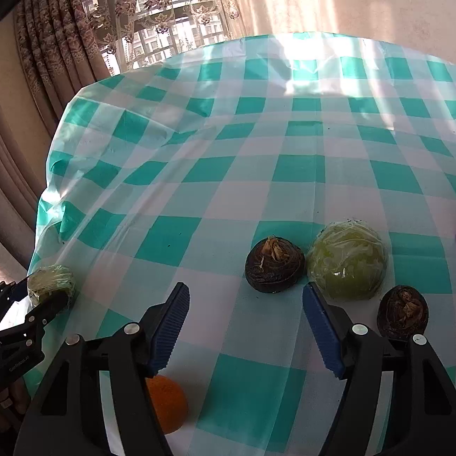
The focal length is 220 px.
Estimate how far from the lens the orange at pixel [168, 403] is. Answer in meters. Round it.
0.08 meters
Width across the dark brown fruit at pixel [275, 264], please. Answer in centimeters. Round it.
4 centimeters
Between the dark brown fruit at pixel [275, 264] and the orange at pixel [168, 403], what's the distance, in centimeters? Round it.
11 centimeters
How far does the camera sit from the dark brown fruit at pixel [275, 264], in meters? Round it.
0.13 meters
